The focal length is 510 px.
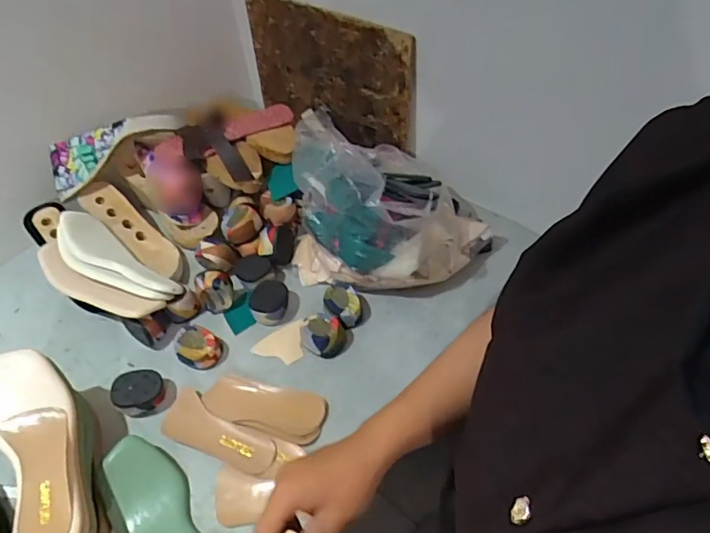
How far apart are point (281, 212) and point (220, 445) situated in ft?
1.135

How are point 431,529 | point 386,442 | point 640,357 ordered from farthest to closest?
point 431,529 > point 386,442 > point 640,357

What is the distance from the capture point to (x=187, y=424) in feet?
2.058

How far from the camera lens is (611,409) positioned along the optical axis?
237 mm

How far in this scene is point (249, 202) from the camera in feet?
2.682

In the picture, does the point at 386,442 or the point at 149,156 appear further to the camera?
the point at 149,156

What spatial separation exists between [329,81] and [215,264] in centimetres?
36.7

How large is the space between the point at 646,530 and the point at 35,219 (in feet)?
2.874

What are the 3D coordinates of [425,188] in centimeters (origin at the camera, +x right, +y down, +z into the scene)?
(10.2, -11.3, 73.3)

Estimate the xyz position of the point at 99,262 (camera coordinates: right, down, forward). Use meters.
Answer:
(-0.371, -0.005, 0.734)

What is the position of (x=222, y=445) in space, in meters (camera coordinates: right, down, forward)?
(-0.159, 0.215, 0.607)

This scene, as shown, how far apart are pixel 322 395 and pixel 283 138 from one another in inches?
16.60

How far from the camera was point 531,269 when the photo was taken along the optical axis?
0.329m

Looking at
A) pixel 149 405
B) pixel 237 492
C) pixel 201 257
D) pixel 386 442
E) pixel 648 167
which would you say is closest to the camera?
pixel 648 167

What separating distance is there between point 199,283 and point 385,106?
1.275 feet

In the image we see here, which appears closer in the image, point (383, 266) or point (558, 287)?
point (558, 287)

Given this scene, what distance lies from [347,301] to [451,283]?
0.156 metres

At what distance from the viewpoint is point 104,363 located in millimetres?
705

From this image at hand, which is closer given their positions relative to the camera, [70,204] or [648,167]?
[648,167]

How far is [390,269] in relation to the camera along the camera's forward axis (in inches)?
27.50

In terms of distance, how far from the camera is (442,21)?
0.626 metres

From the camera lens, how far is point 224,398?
0.639 meters

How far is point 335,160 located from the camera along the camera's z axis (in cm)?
67.8
